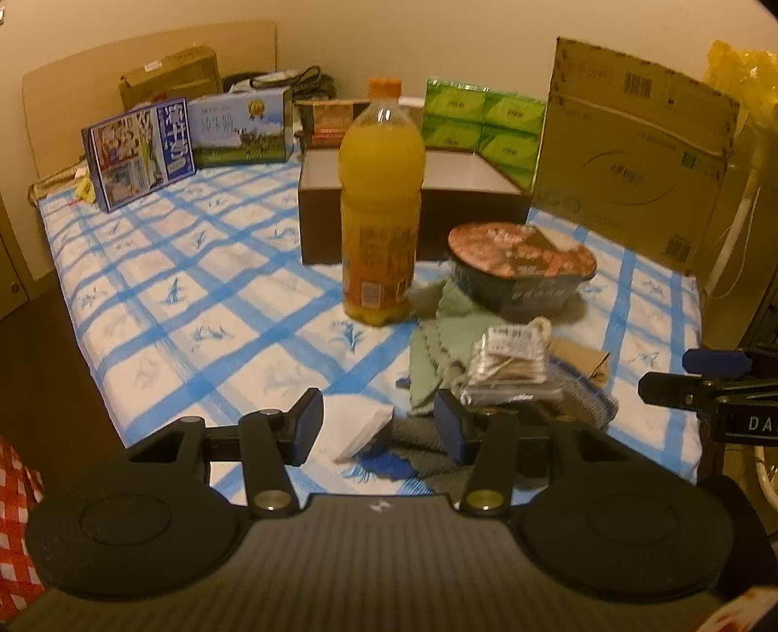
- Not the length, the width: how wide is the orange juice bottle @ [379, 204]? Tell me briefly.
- roughly 8.2 centimeters
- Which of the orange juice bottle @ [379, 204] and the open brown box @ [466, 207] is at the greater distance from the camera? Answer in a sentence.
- My answer is the open brown box.
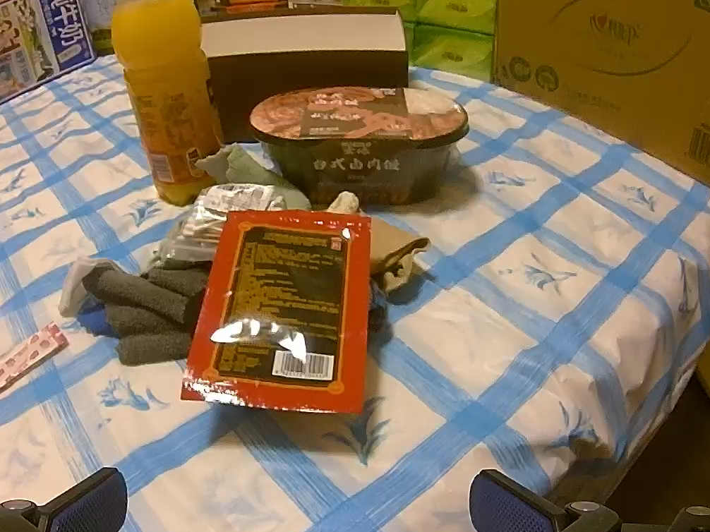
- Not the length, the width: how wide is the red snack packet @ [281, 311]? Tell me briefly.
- roughly 11.0 centimeters
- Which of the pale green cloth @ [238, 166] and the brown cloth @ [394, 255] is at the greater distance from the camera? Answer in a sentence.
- My answer is the pale green cloth.
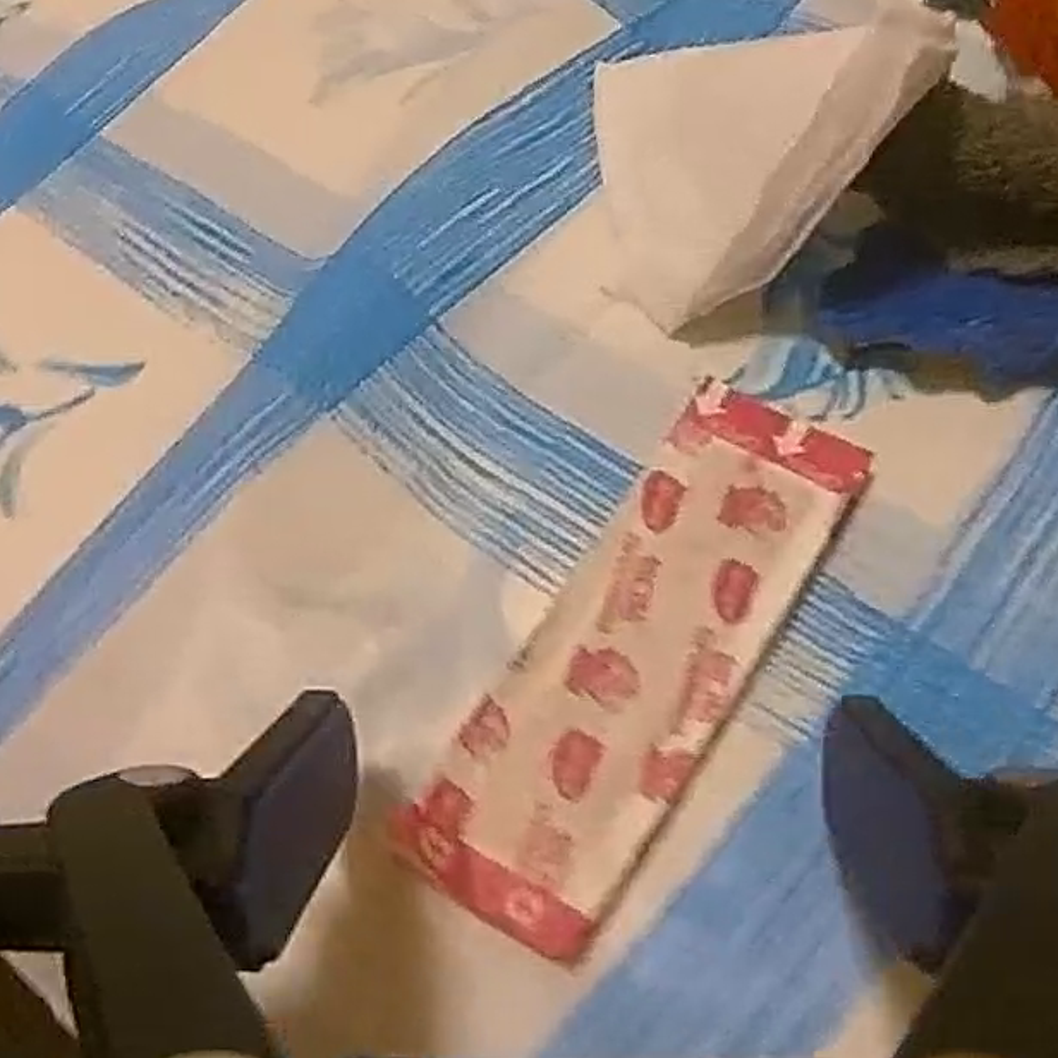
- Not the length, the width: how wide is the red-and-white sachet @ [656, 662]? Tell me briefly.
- roughly 3.1 centimeters
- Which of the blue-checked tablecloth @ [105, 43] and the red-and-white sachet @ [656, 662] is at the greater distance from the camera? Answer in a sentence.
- My answer is the blue-checked tablecloth.
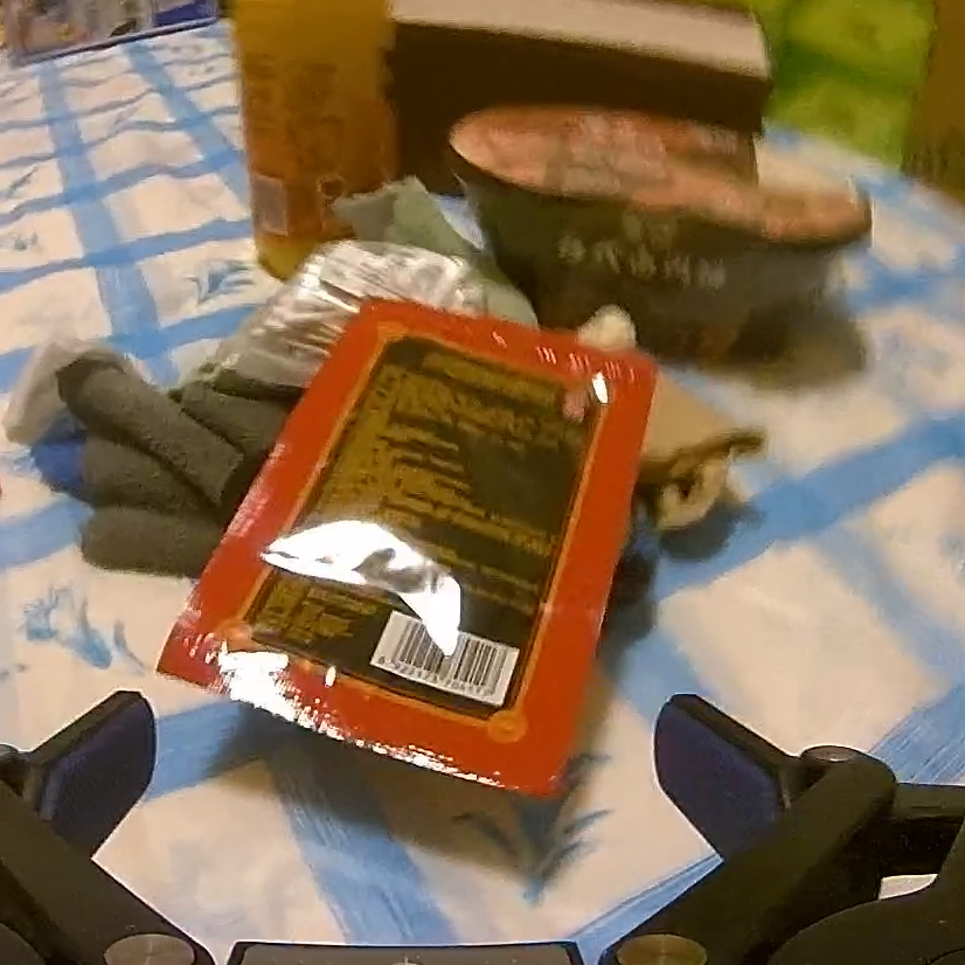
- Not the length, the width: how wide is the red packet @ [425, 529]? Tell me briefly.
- roughly 10.9 centimeters
